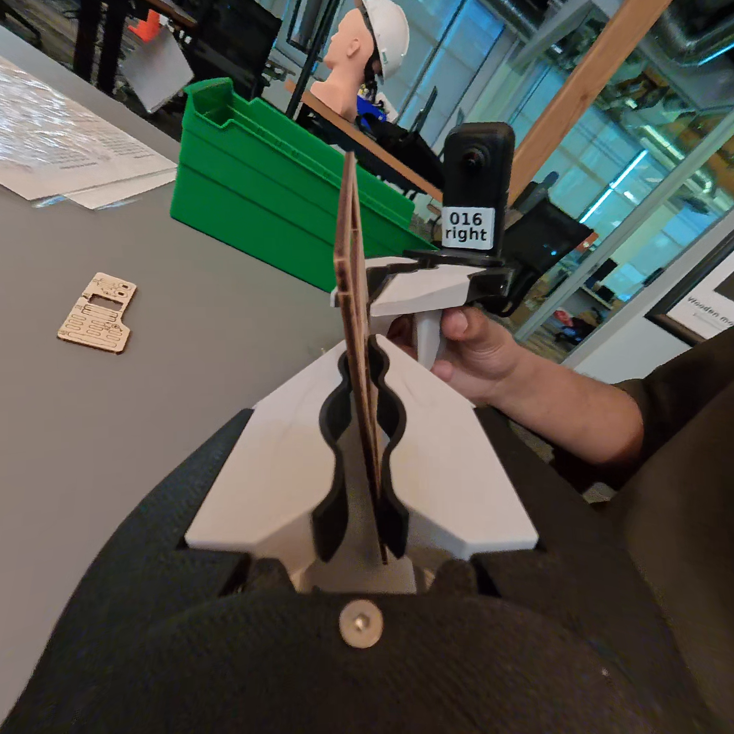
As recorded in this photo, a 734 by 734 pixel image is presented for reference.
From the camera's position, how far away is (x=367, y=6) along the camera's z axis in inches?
49.49

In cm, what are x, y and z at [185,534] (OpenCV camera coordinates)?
(-3.2, 3.0, 6.5)

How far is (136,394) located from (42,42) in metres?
3.758

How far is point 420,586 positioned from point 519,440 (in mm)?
147

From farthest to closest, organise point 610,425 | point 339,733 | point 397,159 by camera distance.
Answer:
point 397,159
point 610,425
point 339,733

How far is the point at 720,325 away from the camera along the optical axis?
2.056 ft

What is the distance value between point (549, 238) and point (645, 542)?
7.406 feet

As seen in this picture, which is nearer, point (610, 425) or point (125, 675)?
point (125, 675)

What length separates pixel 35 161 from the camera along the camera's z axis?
285mm

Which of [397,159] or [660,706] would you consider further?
[397,159]

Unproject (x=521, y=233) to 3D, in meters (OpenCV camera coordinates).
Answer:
(0.944, -0.813, 2.250)

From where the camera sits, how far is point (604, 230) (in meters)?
4.993

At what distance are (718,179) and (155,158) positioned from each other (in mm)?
5039

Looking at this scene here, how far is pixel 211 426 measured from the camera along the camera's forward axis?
199 millimetres

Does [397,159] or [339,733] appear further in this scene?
[397,159]

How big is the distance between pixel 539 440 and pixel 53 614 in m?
0.438

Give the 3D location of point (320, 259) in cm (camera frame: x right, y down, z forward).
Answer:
(-4.7, -10.9, 37.6)

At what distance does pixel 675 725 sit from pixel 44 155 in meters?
0.444

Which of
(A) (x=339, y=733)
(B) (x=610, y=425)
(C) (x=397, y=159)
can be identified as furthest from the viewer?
(C) (x=397, y=159)

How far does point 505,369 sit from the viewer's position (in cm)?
29.9

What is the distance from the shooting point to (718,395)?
0.297m

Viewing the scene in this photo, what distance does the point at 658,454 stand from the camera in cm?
31.1

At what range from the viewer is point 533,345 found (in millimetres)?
4058
